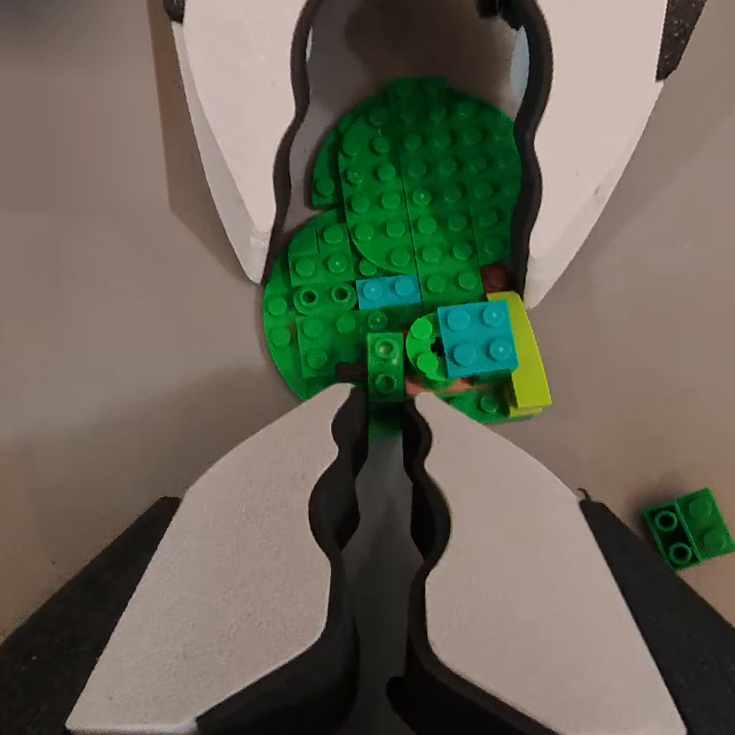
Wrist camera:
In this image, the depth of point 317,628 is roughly 7.0 cm.
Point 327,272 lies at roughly 16.0 cm from the camera.
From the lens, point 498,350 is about 13.5 cm away.
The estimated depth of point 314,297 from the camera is 15.7 cm.
